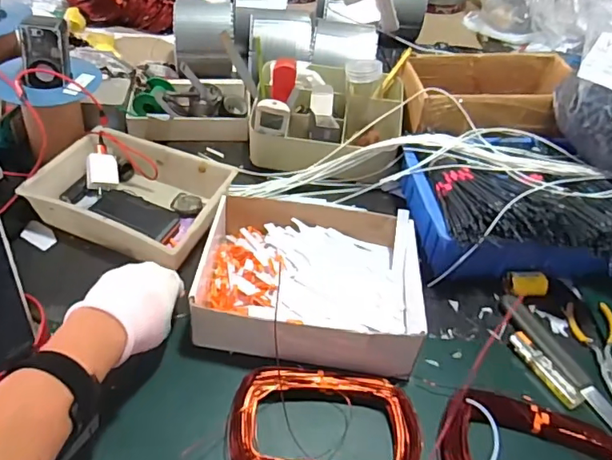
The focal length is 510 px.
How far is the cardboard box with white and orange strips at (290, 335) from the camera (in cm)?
58.8
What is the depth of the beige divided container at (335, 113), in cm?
79.7
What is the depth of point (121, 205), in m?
0.666
